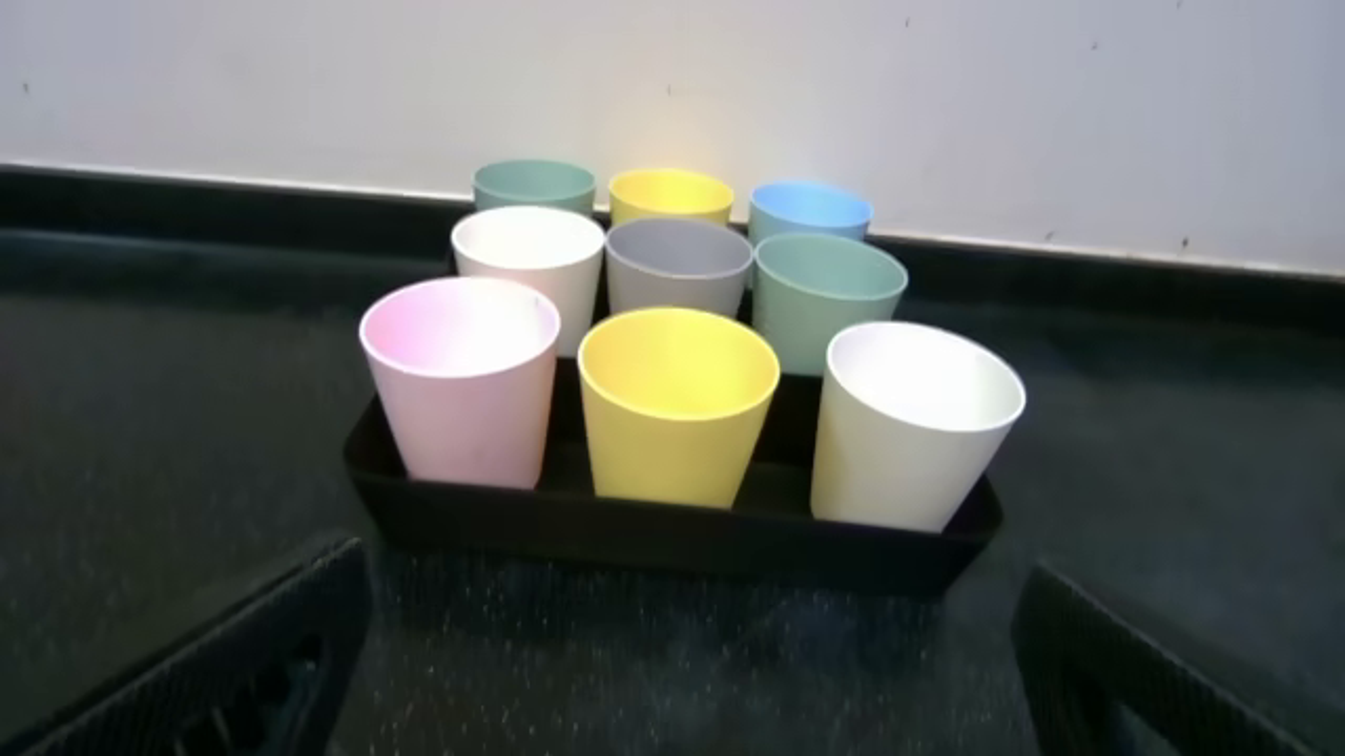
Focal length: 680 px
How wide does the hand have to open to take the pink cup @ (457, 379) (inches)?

2.6 inches

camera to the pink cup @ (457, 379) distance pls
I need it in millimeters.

240 millimeters

